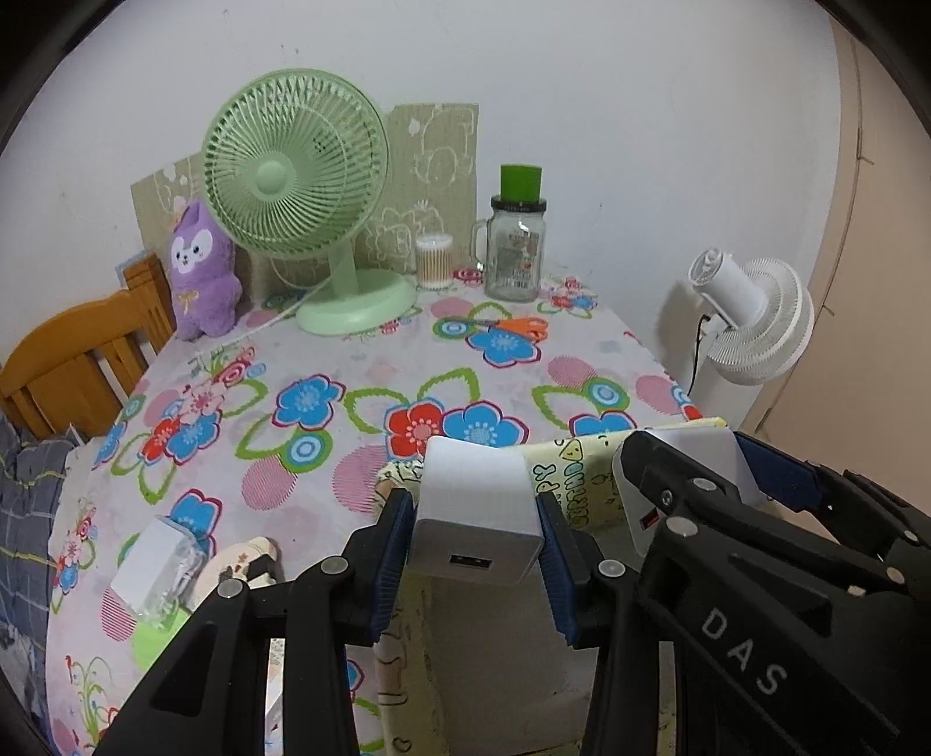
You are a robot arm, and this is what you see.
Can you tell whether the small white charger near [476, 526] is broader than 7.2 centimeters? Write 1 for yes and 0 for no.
0
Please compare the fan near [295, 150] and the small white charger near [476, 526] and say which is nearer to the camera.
the small white charger
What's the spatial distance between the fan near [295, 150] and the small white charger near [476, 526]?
33.9 centimeters
